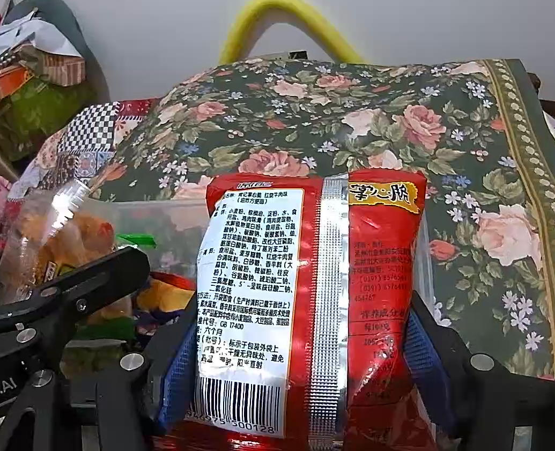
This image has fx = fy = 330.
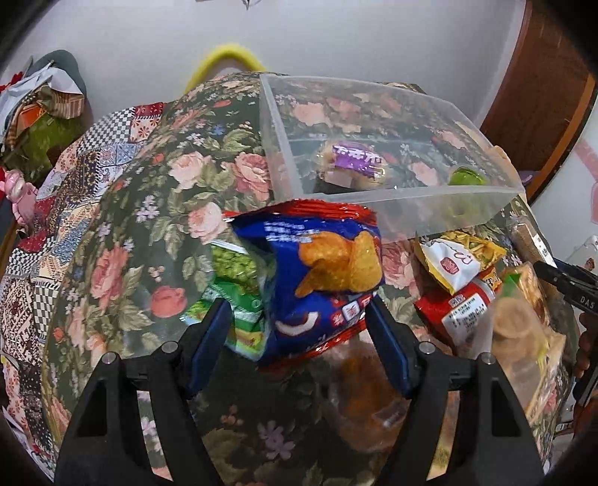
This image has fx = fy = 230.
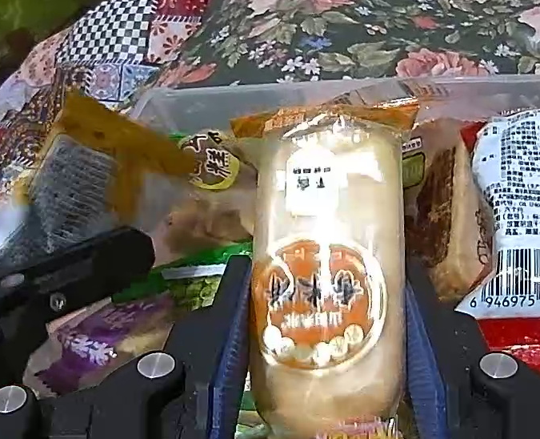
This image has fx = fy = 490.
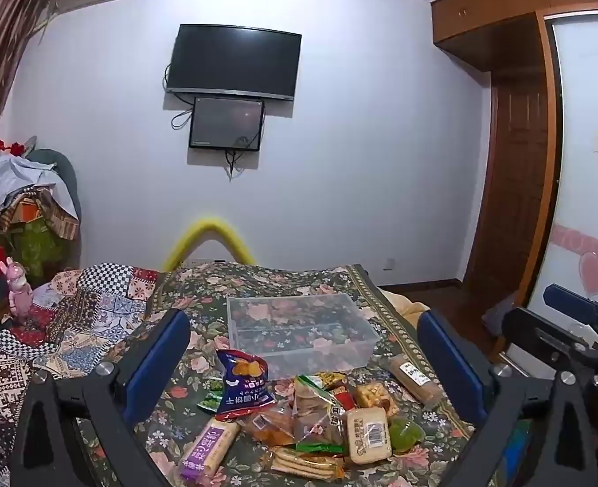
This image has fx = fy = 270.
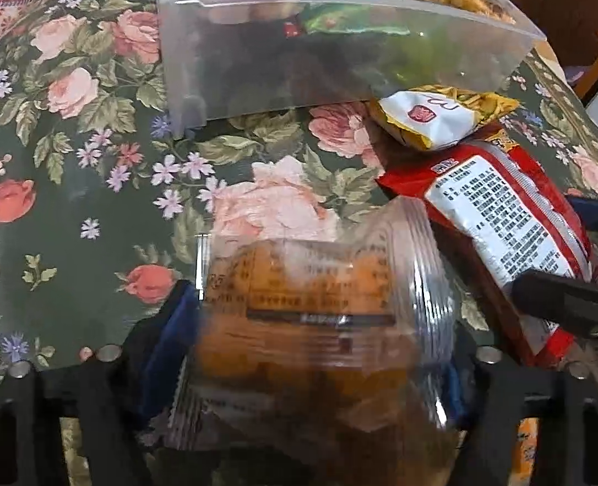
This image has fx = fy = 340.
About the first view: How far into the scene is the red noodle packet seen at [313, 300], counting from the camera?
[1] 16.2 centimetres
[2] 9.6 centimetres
2
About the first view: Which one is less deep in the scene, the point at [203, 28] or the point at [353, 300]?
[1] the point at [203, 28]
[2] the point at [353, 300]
2
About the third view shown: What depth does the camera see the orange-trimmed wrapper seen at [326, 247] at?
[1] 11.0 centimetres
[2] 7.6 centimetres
1
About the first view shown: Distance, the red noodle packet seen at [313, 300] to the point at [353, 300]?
1.2 centimetres
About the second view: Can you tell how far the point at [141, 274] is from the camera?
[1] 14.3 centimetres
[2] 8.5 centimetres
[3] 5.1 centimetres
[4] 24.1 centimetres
1
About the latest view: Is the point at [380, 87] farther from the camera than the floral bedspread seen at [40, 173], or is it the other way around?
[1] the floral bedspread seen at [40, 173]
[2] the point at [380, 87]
2
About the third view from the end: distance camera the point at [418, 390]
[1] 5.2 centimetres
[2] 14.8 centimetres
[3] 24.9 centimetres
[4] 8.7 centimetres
4
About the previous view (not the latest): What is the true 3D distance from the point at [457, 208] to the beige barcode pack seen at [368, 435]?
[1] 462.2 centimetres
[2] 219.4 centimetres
2
